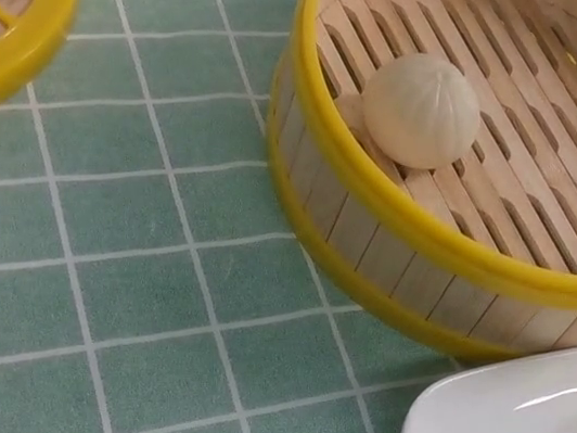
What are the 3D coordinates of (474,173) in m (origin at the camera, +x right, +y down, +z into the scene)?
(0.085, -0.020, 0.447)

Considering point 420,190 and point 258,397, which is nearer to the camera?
point 258,397

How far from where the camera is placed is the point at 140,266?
0.407 metres

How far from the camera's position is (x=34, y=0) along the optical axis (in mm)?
455

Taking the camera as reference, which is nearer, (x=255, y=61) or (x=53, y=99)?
(x=53, y=99)

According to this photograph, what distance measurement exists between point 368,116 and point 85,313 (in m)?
0.144

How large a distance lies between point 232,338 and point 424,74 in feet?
0.452

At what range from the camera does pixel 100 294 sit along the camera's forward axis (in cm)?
39.5

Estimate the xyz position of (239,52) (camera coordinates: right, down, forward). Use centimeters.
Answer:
(-2.4, -8.0, 49.4)

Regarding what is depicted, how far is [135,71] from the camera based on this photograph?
1.545 feet

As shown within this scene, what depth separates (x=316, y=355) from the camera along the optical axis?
1.313 feet

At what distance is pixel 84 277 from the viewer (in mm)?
398

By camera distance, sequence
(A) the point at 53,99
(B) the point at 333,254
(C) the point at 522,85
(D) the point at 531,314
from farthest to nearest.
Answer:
(C) the point at 522,85 > (A) the point at 53,99 > (B) the point at 333,254 > (D) the point at 531,314

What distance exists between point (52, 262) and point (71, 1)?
0.429 feet

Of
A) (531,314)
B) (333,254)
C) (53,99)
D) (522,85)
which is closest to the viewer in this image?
(531,314)

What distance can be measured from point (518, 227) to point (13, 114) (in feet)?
0.740

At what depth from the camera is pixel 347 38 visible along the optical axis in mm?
478

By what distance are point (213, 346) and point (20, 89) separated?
5.79 inches

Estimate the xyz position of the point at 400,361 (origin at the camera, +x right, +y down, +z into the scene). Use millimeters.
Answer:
(47, 61, 407)

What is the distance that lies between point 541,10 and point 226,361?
0.267m

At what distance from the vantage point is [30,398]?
36.3 cm

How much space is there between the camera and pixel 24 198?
415 mm

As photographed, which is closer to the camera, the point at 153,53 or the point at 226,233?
the point at 226,233
